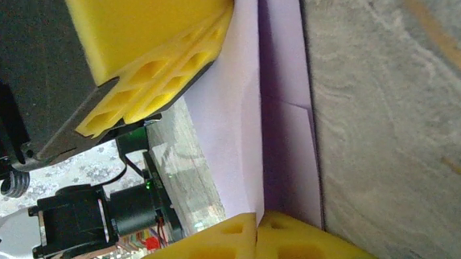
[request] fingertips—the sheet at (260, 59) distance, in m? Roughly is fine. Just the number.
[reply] 0.05
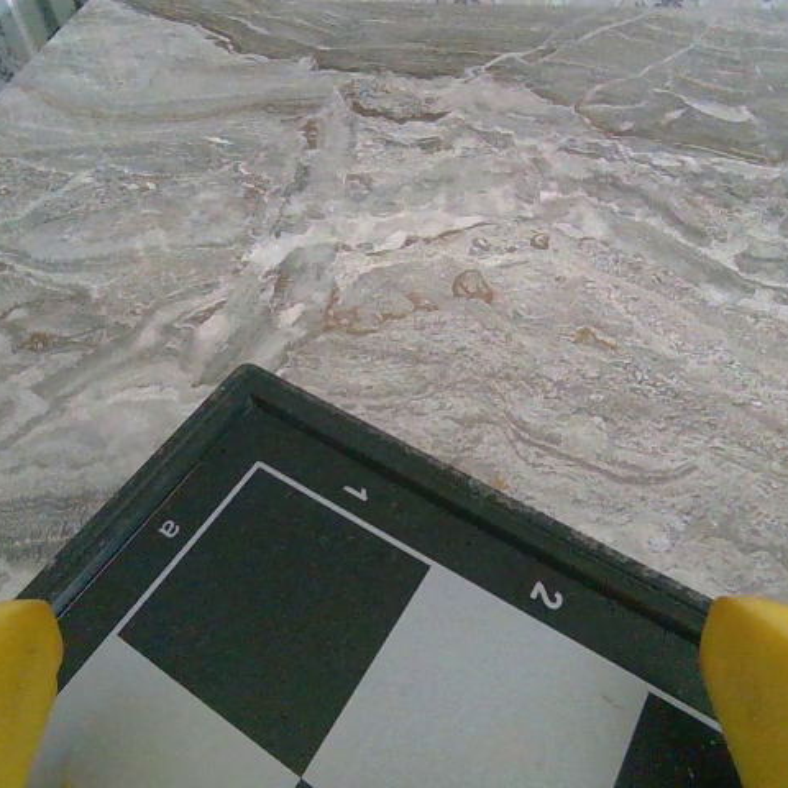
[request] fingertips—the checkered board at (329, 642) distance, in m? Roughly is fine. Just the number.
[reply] 0.02
